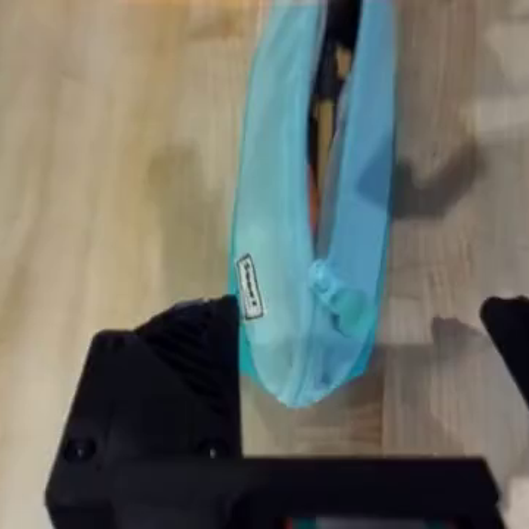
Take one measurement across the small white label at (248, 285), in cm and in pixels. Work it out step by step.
True size ≈ 3.1 cm
Opposite edges: (244, 256), (254, 317)
Size in the image = √((254 - 244)² + (317 - 256)²) = 62 px
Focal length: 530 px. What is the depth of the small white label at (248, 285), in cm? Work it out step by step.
Depth = focal length × true size / size in the image = 530 × 3.1 / 62 = 26.5 cm
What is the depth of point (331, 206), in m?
0.220
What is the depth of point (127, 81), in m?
0.359
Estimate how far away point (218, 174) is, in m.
0.336
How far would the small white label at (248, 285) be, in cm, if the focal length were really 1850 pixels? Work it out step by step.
Depth = focal length × true size / size in the image = 1850 × 3.1 / 62 = 92.5 cm
